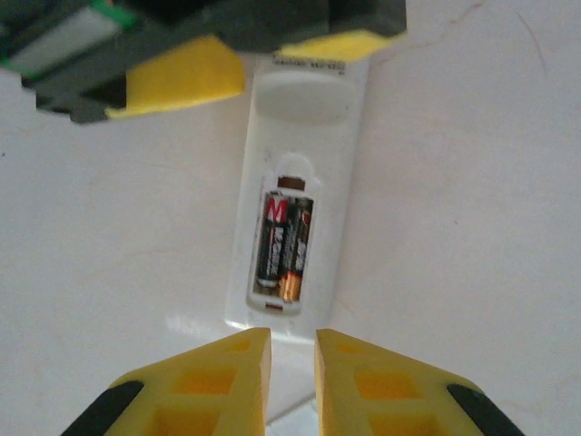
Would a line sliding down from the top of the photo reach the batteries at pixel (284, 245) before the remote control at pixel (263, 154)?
No.
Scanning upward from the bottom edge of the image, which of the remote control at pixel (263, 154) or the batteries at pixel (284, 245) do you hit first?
The batteries.
